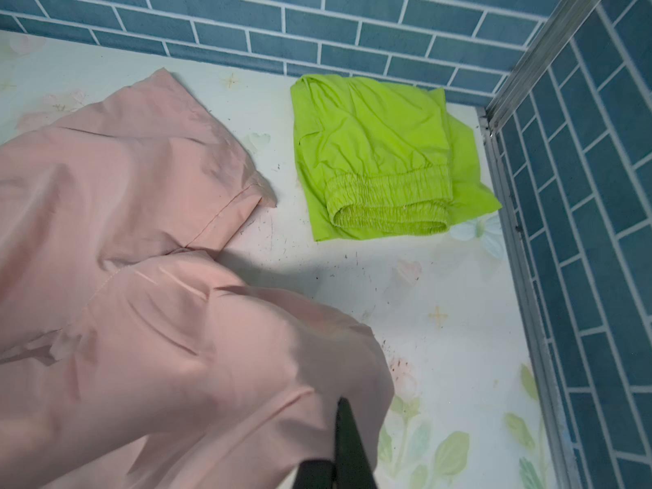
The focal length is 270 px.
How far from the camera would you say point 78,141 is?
1.173 ft

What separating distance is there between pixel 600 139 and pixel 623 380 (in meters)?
0.287

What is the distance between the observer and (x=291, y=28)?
47.8 cm

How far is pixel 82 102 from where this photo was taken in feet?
1.456

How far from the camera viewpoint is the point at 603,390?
1.060 ft

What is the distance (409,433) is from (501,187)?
41.1 cm

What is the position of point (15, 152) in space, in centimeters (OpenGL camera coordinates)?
(-37.5, 10.4, -34.1)

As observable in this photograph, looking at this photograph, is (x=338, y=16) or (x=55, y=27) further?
(x=55, y=27)

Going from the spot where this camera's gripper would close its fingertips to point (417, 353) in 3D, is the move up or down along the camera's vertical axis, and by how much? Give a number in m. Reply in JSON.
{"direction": "down", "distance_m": 0.072}

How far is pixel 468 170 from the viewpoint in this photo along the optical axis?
43.5 centimetres

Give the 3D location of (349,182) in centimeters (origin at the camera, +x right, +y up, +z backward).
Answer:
(3.3, 7.6, -37.2)

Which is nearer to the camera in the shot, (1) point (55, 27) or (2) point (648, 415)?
(2) point (648, 415)

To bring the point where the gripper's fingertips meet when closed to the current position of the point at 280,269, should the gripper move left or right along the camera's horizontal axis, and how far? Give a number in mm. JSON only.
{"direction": "left", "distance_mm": 58}

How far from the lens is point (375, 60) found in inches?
20.14

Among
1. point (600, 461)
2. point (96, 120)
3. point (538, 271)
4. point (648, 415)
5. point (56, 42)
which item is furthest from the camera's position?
point (56, 42)

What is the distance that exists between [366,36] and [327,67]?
0.085m

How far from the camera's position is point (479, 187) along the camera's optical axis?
1.407 ft

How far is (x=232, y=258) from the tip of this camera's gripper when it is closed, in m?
0.296

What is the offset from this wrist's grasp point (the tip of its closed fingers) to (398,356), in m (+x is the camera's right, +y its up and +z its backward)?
(0.088, -0.074, -0.237)

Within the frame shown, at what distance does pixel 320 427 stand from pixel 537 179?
0.549 meters

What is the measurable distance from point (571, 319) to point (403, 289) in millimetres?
239

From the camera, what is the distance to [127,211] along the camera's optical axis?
0.328 meters

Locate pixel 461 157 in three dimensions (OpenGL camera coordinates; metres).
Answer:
(0.215, 0.127, -0.437)

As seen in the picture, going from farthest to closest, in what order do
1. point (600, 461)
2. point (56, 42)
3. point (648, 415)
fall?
point (56, 42), point (600, 461), point (648, 415)

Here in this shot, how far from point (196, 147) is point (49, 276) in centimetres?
21.0

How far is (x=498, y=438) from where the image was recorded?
0.303 metres

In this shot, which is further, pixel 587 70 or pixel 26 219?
pixel 587 70
